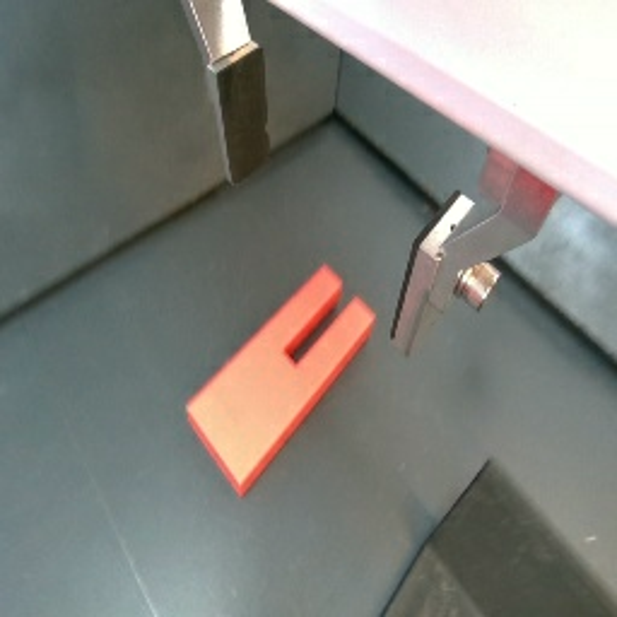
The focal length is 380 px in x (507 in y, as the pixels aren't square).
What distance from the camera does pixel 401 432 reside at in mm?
200

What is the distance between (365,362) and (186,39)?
0.191m

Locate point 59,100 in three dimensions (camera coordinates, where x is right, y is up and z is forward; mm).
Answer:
(-134, 86, 205)

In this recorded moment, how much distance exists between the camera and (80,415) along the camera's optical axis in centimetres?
18.7

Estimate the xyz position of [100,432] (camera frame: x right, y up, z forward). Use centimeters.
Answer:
(-10.0, -4.6, 18.5)

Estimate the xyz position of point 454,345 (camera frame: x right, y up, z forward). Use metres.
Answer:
(0.093, -0.017, 0.228)

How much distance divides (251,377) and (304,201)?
0.122 metres

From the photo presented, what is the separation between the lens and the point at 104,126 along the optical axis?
21.9cm

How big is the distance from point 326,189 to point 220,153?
0.260 ft

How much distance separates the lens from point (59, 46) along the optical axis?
20.4 cm

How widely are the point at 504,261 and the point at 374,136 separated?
120mm

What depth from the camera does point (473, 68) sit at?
6.3cm

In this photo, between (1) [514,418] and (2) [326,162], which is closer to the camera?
(1) [514,418]

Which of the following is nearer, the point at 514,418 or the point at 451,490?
the point at 451,490

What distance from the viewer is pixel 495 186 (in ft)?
0.298

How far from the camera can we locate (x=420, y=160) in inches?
10.98

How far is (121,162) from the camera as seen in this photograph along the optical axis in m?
0.226

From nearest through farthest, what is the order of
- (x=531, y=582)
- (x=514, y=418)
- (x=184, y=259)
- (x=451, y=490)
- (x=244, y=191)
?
(x=531, y=582) → (x=451, y=490) → (x=514, y=418) → (x=184, y=259) → (x=244, y=191)

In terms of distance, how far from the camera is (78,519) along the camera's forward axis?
0.166 m

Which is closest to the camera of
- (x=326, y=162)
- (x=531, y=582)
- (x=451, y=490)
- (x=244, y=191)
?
(x=531, y=582)

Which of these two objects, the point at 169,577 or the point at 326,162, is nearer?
the point at 169,577

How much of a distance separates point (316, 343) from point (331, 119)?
18.1 centimetres

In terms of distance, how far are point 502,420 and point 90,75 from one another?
0.275 m
